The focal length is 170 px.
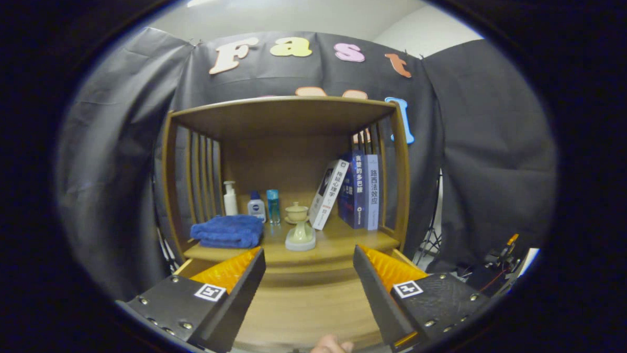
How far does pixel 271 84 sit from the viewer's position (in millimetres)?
676

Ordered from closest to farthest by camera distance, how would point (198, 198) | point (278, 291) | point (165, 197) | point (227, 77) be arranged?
point (165, 197)
point (278, 291)
point (198, 198)
point (227, 77)

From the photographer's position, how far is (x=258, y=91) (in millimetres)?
670

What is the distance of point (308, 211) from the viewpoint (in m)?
0.656

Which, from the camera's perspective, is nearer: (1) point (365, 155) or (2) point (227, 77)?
(1) point (365, 155)

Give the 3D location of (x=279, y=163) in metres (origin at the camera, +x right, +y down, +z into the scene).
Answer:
(-0.132, -0.061, 0.664)

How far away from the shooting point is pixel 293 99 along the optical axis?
32.0cm

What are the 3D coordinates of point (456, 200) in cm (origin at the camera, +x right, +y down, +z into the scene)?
(95.1, 16.9, 83.4)

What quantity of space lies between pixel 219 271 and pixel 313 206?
0.530 m

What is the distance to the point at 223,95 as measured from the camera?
64.6 cm

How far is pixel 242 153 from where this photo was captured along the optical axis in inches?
25.27

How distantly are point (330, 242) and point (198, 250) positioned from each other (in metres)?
0.348

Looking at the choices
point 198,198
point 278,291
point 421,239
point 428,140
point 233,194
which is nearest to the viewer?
point 278,291

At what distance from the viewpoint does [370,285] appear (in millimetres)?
88

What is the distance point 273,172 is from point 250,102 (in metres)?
0.385

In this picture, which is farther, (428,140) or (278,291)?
(428,140)

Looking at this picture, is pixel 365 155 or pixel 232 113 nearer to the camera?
pixel 232 113

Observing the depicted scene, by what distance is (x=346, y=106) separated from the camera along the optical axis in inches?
14.38

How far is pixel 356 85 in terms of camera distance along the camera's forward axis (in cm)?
74.4

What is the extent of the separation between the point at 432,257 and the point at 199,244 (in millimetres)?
1667

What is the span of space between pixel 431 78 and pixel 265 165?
1.370 m

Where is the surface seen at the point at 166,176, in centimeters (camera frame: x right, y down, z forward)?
(-31.9, -0.6, 27.2)

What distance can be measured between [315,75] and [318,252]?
0.843 metres
